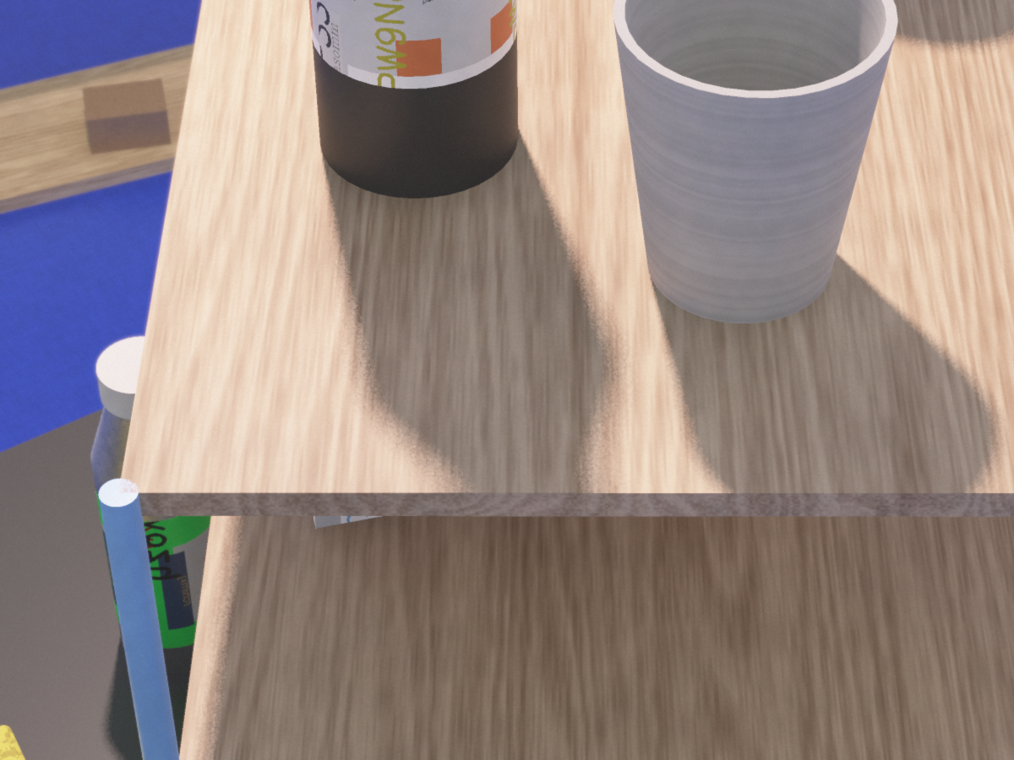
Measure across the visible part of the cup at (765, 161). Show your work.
True size ≈ 6.1 cm
Endpoints: (633, 161), (860, 161)
Apparent size = 860 − 633 = 227 px
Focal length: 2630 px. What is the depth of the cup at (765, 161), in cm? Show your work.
Depth = focal length × true size / apparent size = 2630 × 6.1 / 227 = 70.7 cm
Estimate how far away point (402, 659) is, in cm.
82.3
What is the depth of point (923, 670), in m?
0.817
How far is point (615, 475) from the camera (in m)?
0.687
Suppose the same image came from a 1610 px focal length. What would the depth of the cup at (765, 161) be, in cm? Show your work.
Depth = focal length × true size / apparent size = 1610 × 6.1 / 227 = 43.3 cm
